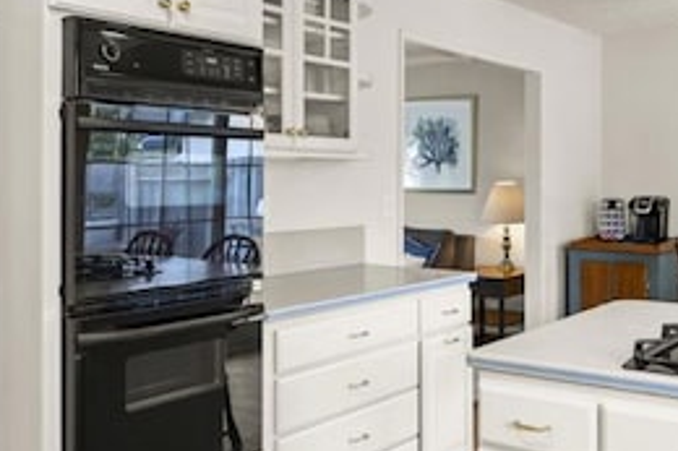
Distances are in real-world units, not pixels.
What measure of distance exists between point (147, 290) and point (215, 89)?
595mm

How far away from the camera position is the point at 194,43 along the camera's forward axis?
2.33 metres

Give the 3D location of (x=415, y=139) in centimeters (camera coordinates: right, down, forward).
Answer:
(74, -80, 746)

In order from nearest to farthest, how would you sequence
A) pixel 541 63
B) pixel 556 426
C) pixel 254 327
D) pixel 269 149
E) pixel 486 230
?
pixel 556 426 → pixel 254 327 → pixel 269 149 → pixel 541 63 → pixel 486 230

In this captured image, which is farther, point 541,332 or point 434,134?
point 434,134

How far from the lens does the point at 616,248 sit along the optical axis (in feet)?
18.2

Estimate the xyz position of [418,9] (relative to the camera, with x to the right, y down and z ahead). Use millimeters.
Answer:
(445, -1180, 4350)

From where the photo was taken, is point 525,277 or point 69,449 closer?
point 69,449

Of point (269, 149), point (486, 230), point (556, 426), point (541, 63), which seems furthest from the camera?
point (486, 230)

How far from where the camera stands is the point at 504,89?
6.87 metres

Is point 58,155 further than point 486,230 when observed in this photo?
No

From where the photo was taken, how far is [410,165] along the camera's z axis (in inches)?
297

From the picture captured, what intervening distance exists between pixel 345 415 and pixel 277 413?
13.3 inches

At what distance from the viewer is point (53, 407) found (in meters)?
2.13

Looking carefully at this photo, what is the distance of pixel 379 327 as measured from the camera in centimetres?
306

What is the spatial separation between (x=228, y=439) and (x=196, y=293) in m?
0.45

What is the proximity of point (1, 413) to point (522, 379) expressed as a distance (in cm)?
136

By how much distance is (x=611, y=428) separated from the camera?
1678 mm

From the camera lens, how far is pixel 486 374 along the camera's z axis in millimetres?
1887

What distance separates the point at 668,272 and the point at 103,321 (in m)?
4.35

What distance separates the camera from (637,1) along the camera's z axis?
497cm

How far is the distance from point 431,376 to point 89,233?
1.67 meters

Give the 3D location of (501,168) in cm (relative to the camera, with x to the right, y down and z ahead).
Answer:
(144, -50, 692)
